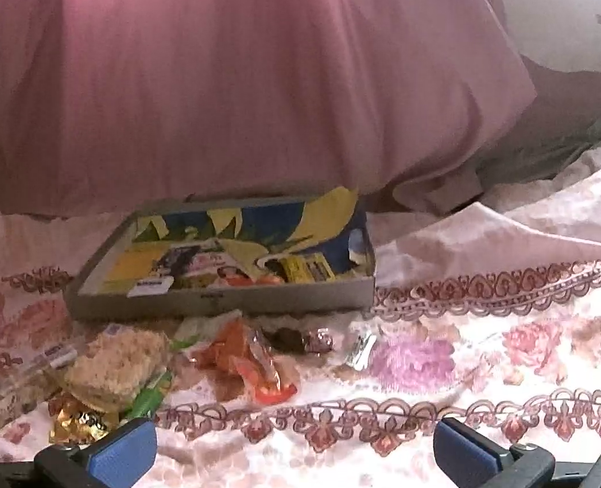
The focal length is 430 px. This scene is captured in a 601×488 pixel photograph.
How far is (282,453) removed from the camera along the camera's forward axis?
0.281 metres

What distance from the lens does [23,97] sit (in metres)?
0.804

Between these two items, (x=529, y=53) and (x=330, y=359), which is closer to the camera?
(x=330, y=359)

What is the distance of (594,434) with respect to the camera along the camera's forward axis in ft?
0.873

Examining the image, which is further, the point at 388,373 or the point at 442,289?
the point at 442,289

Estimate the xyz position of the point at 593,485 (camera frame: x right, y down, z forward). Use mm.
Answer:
(59, 44, 60)

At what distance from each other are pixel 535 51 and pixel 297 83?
492mm

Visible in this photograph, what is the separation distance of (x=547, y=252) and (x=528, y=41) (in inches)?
21.21

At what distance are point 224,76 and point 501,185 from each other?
1.738ft

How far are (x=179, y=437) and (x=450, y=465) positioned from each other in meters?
0.248

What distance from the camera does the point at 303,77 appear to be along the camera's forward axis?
2.264 feet

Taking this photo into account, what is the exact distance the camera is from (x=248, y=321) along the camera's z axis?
43.0 centimetres

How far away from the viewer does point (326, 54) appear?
0.626 metres

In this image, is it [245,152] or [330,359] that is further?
[245,152]

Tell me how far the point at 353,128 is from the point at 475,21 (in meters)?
0.275

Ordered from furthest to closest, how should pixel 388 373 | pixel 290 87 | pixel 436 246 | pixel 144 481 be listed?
pixel 290 87 > pixel 436 246 > pixel 388 373 > pixel 144 481

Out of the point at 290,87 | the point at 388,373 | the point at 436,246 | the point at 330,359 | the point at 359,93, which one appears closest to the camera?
the point at 388,373

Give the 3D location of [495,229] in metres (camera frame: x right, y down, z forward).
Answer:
(0.217, -0.022, 0.446)

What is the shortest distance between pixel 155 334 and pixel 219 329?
0.065 meters

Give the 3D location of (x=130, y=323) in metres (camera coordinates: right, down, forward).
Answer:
(-0.193, 0.086, 0.455)

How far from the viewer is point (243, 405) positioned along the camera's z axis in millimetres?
333

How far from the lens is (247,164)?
779mm

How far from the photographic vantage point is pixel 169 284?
444 millimetres
